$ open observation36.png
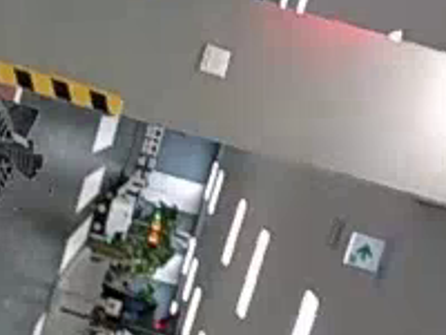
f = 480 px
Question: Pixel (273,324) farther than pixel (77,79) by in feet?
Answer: 9.4

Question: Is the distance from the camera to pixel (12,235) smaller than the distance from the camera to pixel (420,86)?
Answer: Nope.

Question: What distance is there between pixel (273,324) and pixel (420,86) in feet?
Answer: 11.1

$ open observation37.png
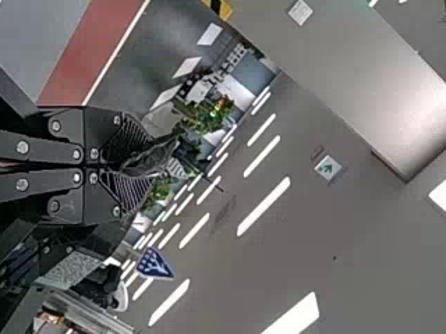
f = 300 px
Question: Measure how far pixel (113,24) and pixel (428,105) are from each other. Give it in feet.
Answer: 8.8

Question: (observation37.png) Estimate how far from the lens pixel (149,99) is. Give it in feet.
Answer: 17.3

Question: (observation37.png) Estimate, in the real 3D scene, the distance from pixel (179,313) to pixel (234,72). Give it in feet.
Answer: 18.2

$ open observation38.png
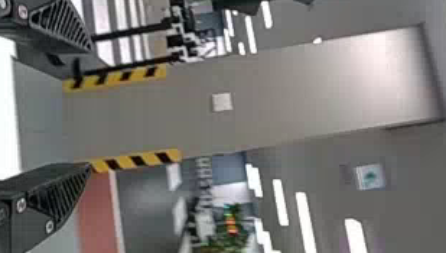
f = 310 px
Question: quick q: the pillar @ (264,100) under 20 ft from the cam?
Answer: Yep.

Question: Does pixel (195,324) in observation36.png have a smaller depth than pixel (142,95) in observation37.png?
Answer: Nope.

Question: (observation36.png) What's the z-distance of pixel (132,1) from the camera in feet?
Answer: 7.1

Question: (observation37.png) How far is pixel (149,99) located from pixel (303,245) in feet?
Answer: 11.9

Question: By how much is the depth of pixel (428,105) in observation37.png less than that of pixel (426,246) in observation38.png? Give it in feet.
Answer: 2.2

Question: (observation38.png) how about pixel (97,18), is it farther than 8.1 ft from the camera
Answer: Yep.

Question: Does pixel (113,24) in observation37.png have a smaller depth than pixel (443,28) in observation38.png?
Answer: Nope.

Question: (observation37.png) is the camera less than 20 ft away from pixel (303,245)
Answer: Yep.

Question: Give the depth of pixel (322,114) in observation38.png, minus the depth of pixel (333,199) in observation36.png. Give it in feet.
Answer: -7.3

